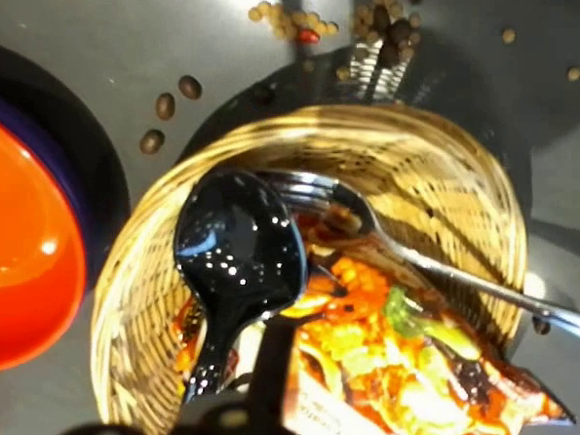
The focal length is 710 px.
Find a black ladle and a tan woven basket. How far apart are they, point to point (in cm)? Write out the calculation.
Black ladle: pixel (239, 245), depth: about 27.4 cm
Tan woven basket: pixel (458, 167), depth: about 26.3 cm
Gap across the image: about 8.7 cm
Depth gap = 27.4 - 26.3 = 1.1 cm
Straight-line distance = sqrt(gap across the image^2 + depth gap^2) = sqrt(8.7^2 + 1.1^2) = 8.8 cm
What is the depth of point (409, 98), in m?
0.316
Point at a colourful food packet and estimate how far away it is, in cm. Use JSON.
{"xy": [410, 375], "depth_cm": 29.1}
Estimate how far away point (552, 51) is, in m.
0.305
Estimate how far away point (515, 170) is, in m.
0.333
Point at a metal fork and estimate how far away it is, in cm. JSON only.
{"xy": [518, 298], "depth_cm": 29.1}
